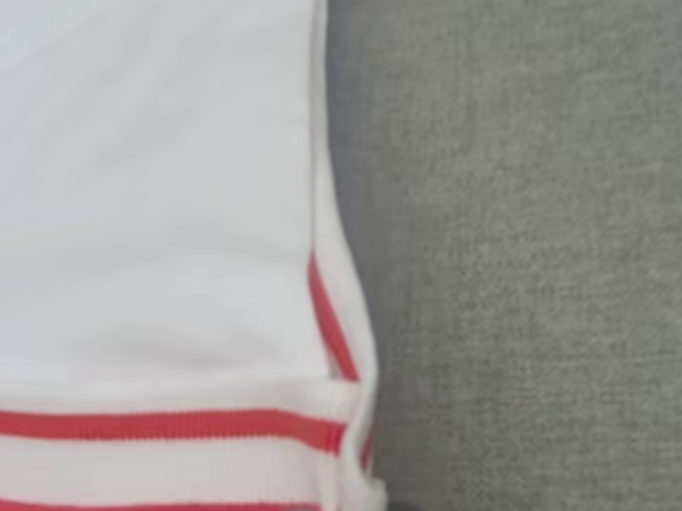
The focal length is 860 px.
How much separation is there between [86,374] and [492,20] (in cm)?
8.5

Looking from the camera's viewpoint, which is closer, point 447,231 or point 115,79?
point 447,231

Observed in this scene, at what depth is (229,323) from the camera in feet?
0.416

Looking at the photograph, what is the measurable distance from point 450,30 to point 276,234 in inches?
1.83

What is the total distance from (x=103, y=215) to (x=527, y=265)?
0.068 m

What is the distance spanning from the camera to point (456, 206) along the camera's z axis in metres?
0.136

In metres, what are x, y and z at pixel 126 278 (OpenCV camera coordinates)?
(-0.033, 0.004, 0.137)

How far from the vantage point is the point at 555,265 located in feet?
0.415

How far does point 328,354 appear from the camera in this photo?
0.120 meters

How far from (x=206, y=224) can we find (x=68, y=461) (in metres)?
0.043

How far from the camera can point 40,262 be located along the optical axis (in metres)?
0.146

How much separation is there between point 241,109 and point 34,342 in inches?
1.97

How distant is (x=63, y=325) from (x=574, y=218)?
8.0 centimetres

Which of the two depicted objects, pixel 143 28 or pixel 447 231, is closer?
pixel 447 231

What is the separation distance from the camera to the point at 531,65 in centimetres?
14.2

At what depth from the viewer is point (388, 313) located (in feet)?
0.432

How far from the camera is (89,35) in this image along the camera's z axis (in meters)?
0.167

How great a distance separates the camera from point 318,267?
0.414ft

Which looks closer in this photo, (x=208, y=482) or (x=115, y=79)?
(x=208, y=482)

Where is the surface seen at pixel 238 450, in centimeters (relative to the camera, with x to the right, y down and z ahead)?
(-1.5, 2.7, 12.0)

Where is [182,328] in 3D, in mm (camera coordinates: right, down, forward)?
(-24, 11, 130)
